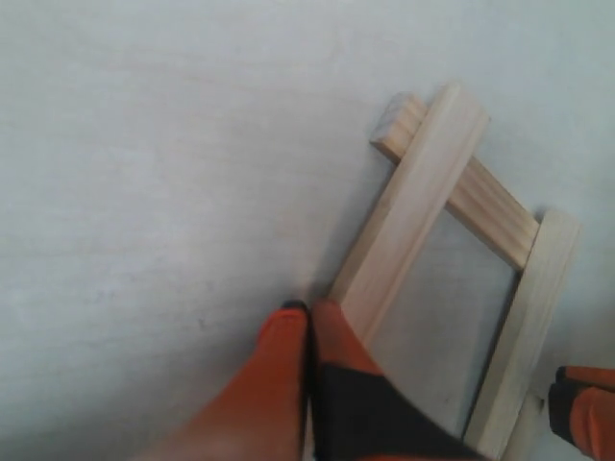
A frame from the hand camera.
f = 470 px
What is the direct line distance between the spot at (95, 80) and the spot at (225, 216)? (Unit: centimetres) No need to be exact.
4 centimeters.
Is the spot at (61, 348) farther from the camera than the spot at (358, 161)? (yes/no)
No.
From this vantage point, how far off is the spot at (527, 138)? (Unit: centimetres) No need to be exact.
18 centimeters.
